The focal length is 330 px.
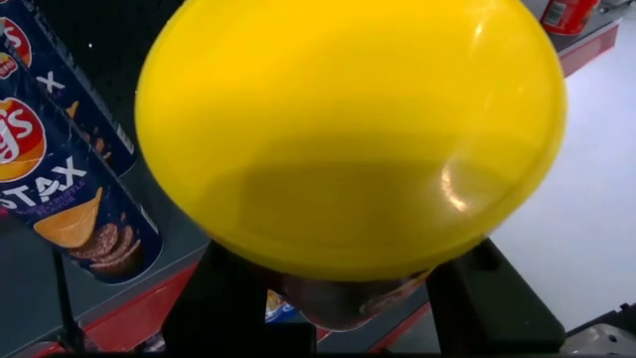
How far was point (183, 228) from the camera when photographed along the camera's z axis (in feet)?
1.021

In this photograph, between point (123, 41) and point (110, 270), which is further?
point (123, 41)

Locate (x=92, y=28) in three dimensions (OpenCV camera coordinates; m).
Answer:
(-0.276, -0.193, 0.391)

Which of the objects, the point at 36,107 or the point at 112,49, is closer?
the point at 36,107

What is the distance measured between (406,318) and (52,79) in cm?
107.5

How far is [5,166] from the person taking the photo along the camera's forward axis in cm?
16.6

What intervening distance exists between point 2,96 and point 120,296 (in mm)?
178

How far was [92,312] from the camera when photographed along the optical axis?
0.263 meters

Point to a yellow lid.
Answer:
(347, 129)

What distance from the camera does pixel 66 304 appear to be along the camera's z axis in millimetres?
273

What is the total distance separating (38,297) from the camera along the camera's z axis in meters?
0.277

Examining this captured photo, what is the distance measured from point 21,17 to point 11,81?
13.8cm

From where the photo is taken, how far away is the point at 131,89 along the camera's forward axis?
44.9cm

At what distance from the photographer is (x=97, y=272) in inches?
10.02

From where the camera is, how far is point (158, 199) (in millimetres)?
335

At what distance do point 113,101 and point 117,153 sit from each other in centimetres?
14.8

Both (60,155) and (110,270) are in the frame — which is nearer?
(60,155)

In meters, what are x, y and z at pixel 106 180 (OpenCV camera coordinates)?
(-0.145, -0.004, 0.220)
